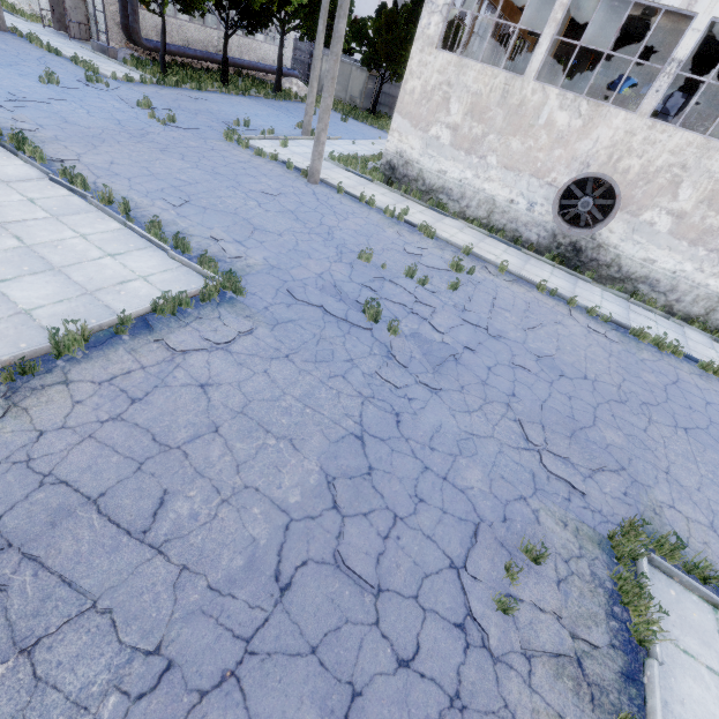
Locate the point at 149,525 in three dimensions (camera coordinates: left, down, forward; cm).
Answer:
(236, 186, 419)

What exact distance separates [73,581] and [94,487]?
102 centimetres

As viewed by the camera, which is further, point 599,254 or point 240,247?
point 599,254

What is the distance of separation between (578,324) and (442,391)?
6850 mm

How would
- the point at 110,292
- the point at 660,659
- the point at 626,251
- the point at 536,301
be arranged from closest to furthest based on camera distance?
1. the point at 660,659
2. the point at 110,292
3. the point at 536,301
4. the point at 626,251

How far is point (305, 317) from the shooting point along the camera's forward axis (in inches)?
312

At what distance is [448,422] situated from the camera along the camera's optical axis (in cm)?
667

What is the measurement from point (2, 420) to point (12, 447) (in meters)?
0.47

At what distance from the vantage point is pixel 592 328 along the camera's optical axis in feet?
37.0

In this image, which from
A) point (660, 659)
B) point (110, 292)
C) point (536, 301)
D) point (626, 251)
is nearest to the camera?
point (660, 659)

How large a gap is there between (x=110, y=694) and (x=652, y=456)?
30.2ft

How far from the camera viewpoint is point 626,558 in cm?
531

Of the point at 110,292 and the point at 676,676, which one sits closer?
the point at 676,676

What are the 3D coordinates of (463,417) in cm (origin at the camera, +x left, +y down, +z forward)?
(-194, 107, 689)

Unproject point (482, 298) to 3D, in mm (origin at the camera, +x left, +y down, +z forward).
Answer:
(-3685, -1836, 10950)

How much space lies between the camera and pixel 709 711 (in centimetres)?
426

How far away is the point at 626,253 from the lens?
561 inches

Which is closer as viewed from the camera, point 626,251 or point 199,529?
point 199,529

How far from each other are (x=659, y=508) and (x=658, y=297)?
37.3 ft

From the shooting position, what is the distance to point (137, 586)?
3.73m

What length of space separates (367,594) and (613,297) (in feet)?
48.9

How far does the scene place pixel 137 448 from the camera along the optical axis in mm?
4823

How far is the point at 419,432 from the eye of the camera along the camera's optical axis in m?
6.32
